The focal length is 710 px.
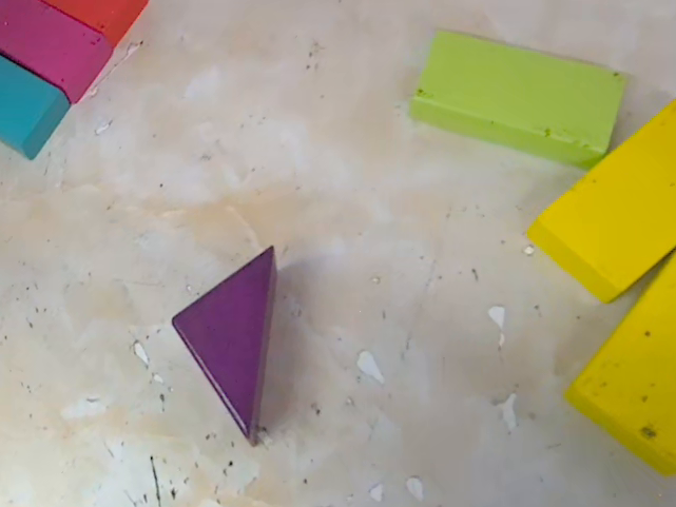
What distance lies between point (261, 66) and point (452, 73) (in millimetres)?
72

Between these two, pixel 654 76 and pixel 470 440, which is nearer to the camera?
pixel 470 440

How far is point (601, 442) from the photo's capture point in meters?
0.263

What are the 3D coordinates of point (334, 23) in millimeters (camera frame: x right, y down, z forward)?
(-2, -89, 306)

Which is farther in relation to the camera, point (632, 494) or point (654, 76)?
point (654, 76)

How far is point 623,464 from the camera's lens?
10.32 inches

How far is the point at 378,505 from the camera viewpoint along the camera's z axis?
0.833 feet

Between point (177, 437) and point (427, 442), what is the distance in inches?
3.14

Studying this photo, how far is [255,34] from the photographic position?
304mm

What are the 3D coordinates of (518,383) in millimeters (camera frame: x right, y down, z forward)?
(51, 36, 268)

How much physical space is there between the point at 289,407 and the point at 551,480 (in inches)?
3.00

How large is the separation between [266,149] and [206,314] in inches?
3.07

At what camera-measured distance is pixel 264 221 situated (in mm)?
280

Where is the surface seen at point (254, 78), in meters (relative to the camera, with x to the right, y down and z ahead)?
(-0.034, -0.068, 0.298)

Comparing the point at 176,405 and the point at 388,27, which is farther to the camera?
the point at 388,27

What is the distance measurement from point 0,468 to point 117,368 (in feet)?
0.181

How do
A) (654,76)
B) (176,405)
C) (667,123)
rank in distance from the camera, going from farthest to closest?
(654,76), (667,123), (176,405)

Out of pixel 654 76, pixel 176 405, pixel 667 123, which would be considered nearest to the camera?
pixel 176 405

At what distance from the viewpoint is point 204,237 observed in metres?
0.277

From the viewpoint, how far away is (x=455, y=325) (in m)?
0.272

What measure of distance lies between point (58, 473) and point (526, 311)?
166mm

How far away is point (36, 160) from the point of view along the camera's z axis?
283 millimetres

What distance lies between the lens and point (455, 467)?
10.19 inches
